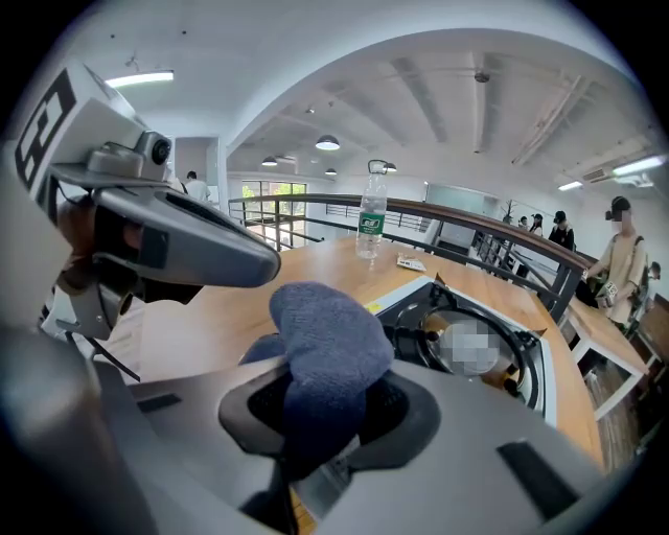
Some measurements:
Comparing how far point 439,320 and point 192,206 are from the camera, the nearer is point 192,206.
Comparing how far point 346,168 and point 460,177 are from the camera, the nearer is point 460,177.
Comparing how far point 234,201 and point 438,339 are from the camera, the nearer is point 438,339.
